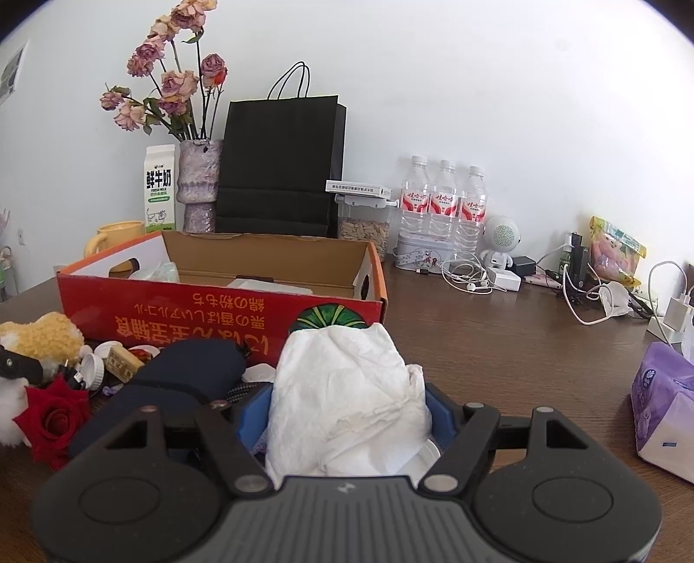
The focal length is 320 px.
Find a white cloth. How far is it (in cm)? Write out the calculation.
Pixel: (348, 407)
Edges: (269, 410), (424, 393)
Size in the image = sqrt((424 - 269)^2 + (410 - 393)^2) = 156 px
Real size ≈ 6.3 cm
Distance from the camera = focal length * real size / size in the image = 320 * 6.3 / 156 = 12.9 cm
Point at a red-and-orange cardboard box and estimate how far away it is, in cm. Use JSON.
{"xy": [109, 305], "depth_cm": 23.6}
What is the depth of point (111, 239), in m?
0.427
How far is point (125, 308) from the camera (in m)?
0.236
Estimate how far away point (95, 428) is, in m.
0.127
